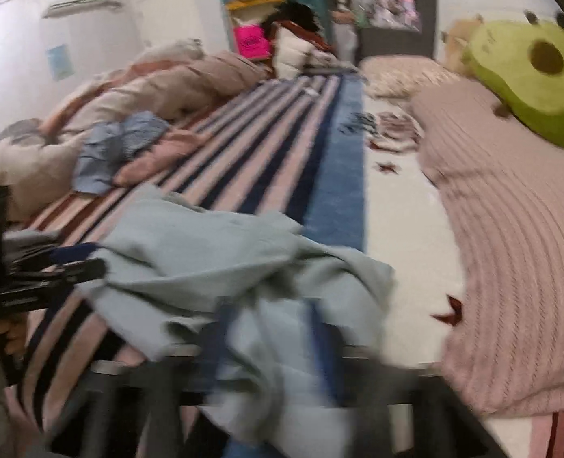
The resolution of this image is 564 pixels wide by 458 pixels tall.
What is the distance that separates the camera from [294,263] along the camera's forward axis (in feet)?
0.586

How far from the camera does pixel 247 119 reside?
63.1 cm

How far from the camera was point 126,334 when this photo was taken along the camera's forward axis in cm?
15.4

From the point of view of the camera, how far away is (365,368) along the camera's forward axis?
0.233 feet

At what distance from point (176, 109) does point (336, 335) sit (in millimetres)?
853

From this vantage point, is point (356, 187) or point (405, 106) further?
point (405, 106)

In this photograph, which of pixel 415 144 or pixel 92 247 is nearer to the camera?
pixel 92 247

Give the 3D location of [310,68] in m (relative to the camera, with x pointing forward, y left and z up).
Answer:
(1.582, -0.228, 1.199)

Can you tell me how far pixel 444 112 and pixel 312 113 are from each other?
1.090ft

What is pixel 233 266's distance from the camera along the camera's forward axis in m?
0.164

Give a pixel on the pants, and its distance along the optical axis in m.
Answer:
(231,257), 0.175 m

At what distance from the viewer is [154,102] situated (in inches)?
25.37

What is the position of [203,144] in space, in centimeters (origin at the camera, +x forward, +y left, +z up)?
(52.9, 17.7, 19.5)

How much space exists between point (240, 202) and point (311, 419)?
0.896 feet

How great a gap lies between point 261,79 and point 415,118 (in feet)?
2.500

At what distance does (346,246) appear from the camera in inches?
9.56

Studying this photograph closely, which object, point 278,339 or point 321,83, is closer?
point 278,339

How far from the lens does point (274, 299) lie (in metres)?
0.166
